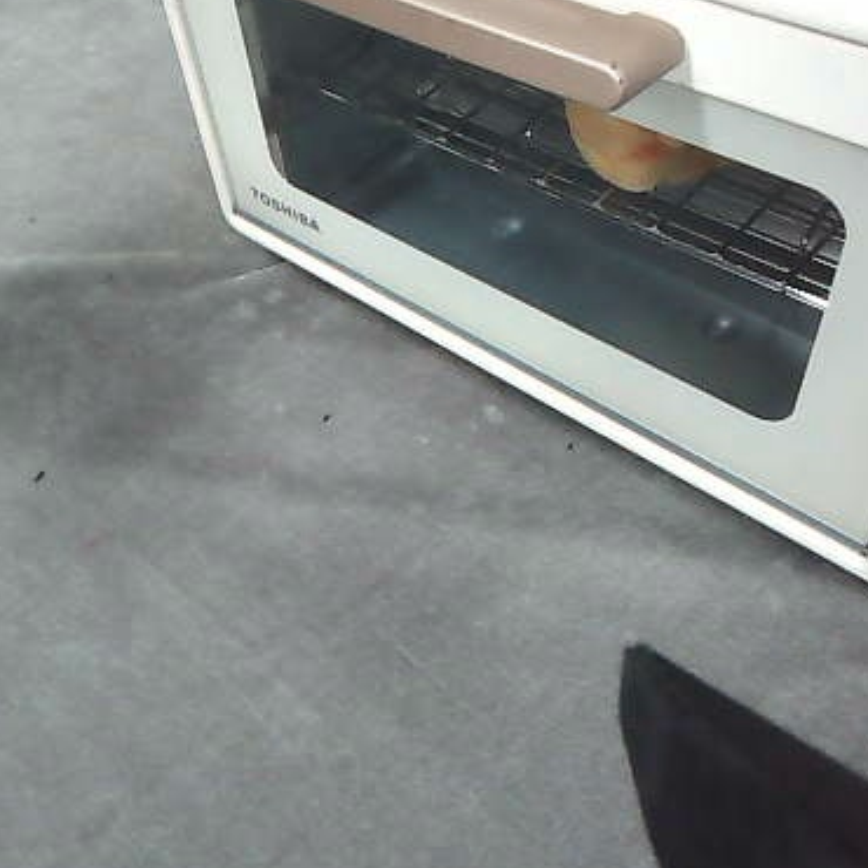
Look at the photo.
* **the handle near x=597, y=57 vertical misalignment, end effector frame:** 64 mm up
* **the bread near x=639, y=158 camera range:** 346 mm
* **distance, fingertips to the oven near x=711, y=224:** 335 mm
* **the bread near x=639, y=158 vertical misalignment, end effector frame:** 30 mm up
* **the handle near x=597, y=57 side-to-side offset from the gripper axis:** 68 mm right
